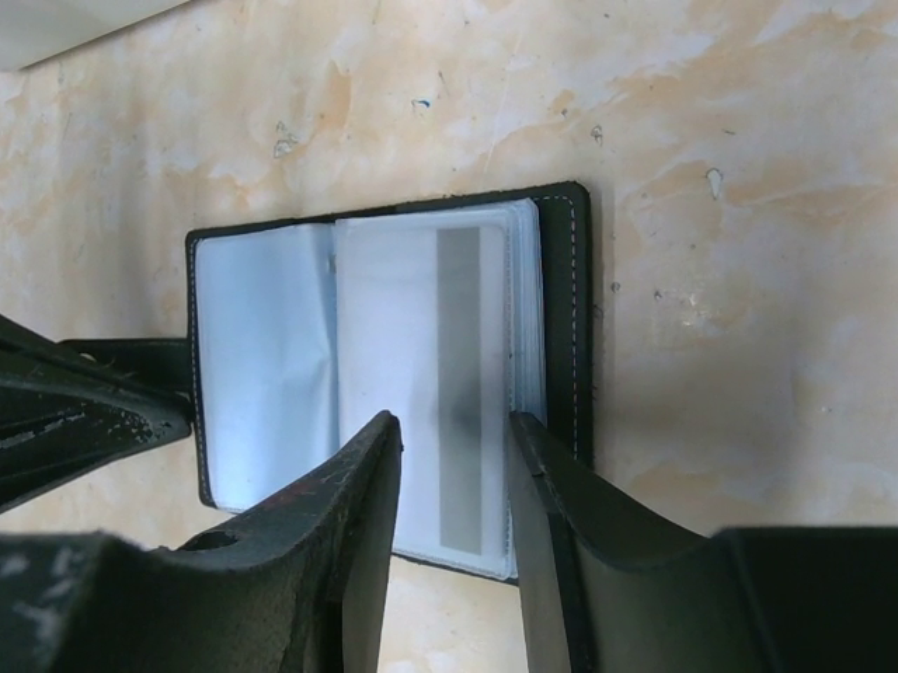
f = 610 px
Query: how far the card holder located at (564, 321) from gripper fingers
Reply in plain English.
Result: The straight-line distance between the gripper tips and the card holder located at (564, 321) is 3.6 centimetres.
Query: What is the Euclidean distance from the gripper fingertips to the pale credit card located at (431, 321)? Reply in plain English.
Result: Straight-line range from the fingertips to the pale credit card located at (431, 321): 3.0 centimetres.
